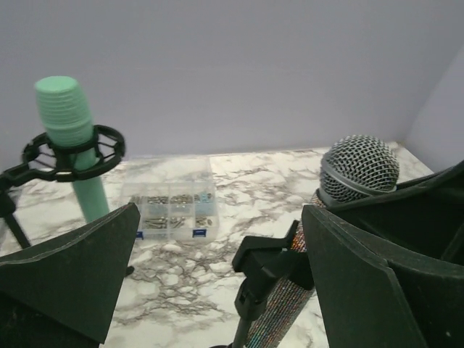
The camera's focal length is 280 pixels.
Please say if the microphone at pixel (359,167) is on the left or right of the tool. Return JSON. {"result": "right"}
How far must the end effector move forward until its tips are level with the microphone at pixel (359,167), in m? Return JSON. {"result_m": 0.038}
